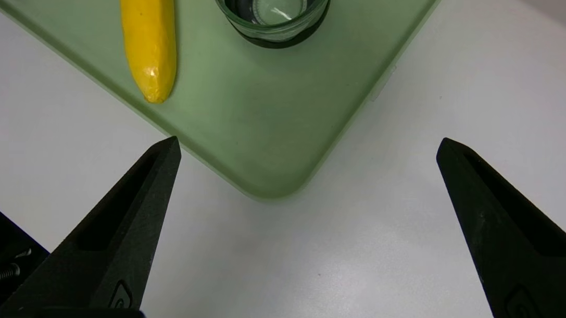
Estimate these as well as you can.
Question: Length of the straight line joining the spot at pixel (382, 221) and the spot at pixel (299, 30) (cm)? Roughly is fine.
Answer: 15 centimetres

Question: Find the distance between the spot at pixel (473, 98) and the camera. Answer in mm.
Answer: 245 millimetres

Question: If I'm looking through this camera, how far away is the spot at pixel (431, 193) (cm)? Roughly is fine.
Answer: 25 centimetres

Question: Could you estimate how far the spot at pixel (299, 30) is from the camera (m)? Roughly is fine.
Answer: 0.22 metres

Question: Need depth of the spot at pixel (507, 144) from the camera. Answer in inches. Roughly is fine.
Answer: 10 inches

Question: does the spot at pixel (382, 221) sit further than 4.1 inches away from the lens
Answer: yes

